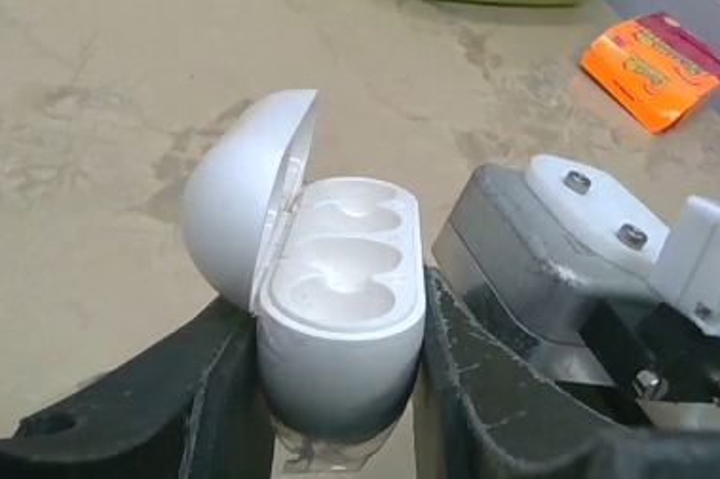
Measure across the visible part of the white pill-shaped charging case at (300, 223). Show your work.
Actual size ≈ 5.2 cm
Edge pixels: (244, 114), (399, 413)
Apparent size = √((399 - 244)² + (413 - 114)²) = 337 px
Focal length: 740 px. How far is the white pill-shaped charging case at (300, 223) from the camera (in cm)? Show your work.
Depth = focal length · actual size / apparent size = 740 · 5.2 / 337 = 11.4 cm
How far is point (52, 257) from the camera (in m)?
0.319
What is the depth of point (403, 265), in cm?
11.4
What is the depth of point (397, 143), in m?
0.486
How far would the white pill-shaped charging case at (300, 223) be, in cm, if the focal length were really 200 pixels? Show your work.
Depth = focal length · actual size / apparent size = 200 · 5.2 / 337 = 3.1 cm
